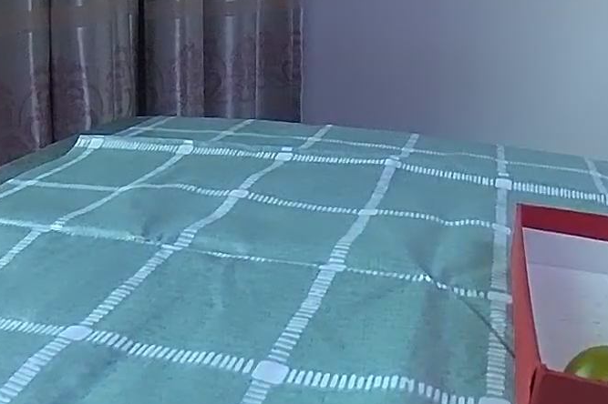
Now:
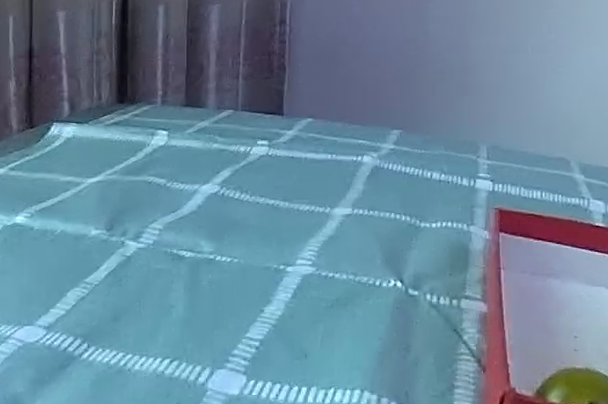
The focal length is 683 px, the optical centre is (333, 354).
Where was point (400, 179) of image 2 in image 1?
[422, 180]
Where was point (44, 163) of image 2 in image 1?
[73, 174]
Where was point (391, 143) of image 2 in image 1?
[411, 146]
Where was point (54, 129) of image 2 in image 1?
[80, 141]
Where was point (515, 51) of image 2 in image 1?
[527, 53]
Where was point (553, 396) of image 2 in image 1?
[581, 371]
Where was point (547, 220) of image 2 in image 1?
[567, 214]
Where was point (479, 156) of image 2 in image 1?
[498, 156]
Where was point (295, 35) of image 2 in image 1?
[310, 44]
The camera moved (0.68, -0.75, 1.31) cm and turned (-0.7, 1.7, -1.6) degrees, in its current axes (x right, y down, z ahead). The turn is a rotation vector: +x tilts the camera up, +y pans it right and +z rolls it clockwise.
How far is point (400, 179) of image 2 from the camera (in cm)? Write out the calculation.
Match in image 1: (422, 180)
Lens distortion: small
Without the rotation = (422, 180) rotated by (0.7, -1.7, 1.6) degrees = (407, 174)
Shift in x = 407 - 400 = 7 px, too small to triangulate
Estimated depth: about 49.6 cm
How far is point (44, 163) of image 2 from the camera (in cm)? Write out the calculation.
Match in image 1: (73, 174)
Lens distortion: too large to triangulate
Estimated depth: about 47.8 cm
